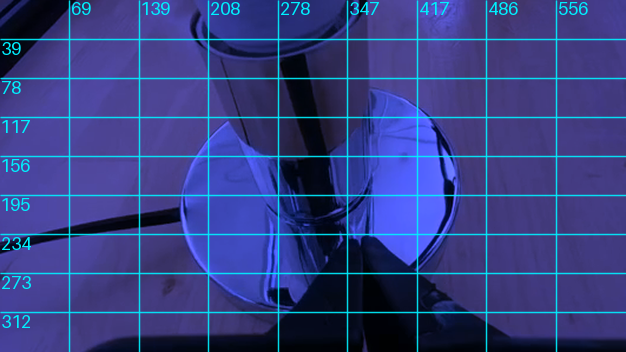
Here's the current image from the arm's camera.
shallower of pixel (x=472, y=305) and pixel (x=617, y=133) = pixel (x=472, y=305)
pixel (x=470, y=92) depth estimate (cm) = 16.4
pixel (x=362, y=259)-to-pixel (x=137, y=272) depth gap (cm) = 4.5
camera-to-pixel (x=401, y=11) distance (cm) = 20.8
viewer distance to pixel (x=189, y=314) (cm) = 12.3
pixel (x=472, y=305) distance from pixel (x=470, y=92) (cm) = 9.5
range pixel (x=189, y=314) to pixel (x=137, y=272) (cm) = 2.6
